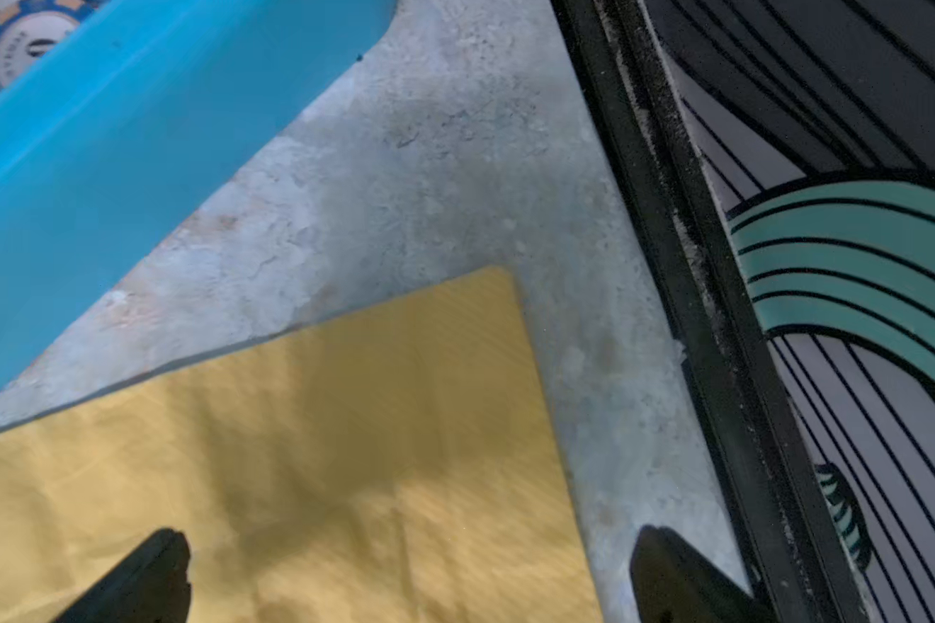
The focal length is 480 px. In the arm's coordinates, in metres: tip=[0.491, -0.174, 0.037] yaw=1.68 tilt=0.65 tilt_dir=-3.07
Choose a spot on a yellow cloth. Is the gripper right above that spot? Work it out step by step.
Yellow cloth: at (348, 456)
Going straight down, the gripper lands at: (398, 514)
Gap right in the image ≈ -0.015 m
Gap up in the image ≈ 0.014 m
Image right, in the arm's axes = (cos(yaw), sin(yaw)) = (cos(1.68), sin(1.68)) = (-0.109, 0.994)
Image up, in the arm's axes = (-sin(yaw), cos(yaw)) = (-0.994, -0.109)
Move = gap right × image right + gap up × image up = -0.015 × (-0.109, 0.994) + 0.014 × (-0.994, -0.109) = (-0.012, -0.016) m
Target = tip + move = (0.491, -0.174) + (-0.012, -0.016) = (0.479, -0.190) m
Distance to move = √((-0.012)² + (-0.016)²) = 0.02000 m
Lined up (within 0.02 m)? 0.02000 ≥ 0.02, so no
